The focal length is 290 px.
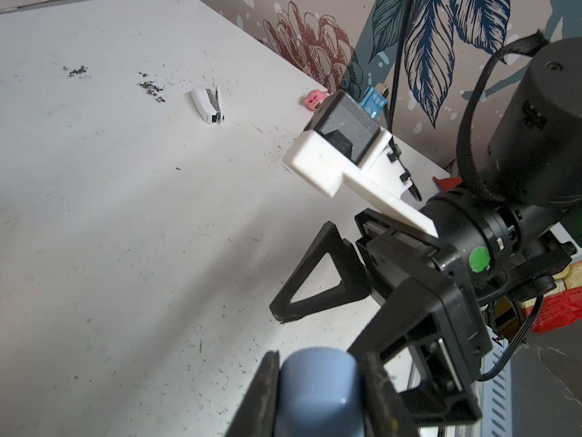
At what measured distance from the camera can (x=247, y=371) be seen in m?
0.289

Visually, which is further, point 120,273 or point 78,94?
point 78,94

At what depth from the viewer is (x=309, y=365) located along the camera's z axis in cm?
8.5

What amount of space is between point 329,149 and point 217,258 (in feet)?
0.756

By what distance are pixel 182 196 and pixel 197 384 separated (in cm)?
19.2

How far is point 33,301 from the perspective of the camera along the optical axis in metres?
0.275

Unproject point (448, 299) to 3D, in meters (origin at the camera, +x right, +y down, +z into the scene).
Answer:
(0.063, 0.030, 0.112)

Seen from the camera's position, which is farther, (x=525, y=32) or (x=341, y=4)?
(x=341, y=4)

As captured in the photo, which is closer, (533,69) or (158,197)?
(533,69)

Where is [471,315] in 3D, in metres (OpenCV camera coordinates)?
(0.084, 0.042, 0.131)

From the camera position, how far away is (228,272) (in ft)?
1.096

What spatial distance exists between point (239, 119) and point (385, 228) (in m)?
0.348

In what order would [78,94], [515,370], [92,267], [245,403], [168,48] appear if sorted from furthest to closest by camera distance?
[168,48]
[78,94]
[515,370]
[92,267]
[245,403]

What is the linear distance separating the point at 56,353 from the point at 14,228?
0.121 m

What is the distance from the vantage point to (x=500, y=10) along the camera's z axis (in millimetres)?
414

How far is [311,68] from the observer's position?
654 mm

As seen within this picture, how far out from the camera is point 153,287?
1.004 ft

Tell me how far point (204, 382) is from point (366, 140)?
0.798 feet

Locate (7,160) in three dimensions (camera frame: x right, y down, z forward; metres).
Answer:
(-0.292, -0.058, 0.332)

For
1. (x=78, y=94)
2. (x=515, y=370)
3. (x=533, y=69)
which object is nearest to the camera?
(x=533, y=69)

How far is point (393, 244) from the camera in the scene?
0.158 meters

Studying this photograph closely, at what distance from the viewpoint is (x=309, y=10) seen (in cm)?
57.5

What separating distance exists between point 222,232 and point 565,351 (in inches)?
20.32
